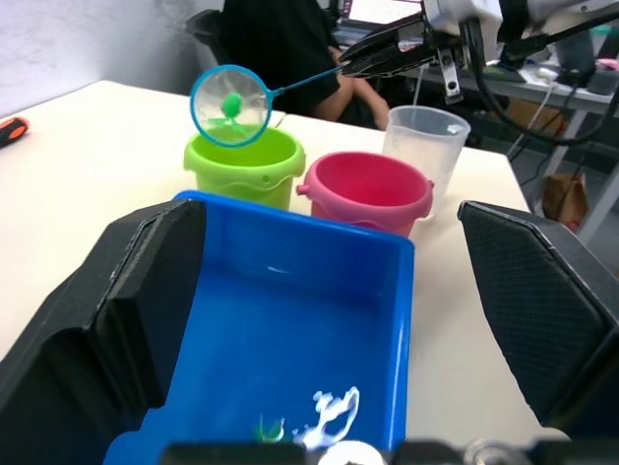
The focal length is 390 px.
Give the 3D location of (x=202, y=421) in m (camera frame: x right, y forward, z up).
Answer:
(-0.060, 0.215, -0.105)

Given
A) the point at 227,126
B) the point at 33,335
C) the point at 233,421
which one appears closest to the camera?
the point at 33,335

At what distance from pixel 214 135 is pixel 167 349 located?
0.957 ft

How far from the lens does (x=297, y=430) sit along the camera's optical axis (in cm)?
21.8

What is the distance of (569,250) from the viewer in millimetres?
65

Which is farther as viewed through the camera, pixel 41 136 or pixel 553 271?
pixel 41 136

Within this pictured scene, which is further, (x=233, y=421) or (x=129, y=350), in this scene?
(x=233, y=421)

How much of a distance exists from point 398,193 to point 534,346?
1.013ft

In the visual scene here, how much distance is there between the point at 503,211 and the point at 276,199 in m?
0.267

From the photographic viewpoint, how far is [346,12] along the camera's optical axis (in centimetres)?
133.0

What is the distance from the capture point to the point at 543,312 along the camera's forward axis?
66 millimetres

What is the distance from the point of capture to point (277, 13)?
34.69 inches

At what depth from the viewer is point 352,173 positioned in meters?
0.372

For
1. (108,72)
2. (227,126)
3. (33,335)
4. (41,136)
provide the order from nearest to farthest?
1. (33,335)
2. (227,126)
3. (41,136)
4. (108,72)

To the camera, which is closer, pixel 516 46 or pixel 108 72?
pixel 516 46

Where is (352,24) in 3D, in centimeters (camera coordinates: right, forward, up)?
(14.9, 133.5, 72.0)

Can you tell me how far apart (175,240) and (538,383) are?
0.233 feet

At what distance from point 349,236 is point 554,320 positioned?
0.227 metres

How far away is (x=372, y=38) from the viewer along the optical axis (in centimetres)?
30.1

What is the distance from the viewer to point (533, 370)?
69 millimetres

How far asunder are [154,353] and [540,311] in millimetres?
66

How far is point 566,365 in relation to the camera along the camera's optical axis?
61 mm

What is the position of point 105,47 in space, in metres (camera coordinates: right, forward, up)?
(-0.410, 0.773, 0.371)
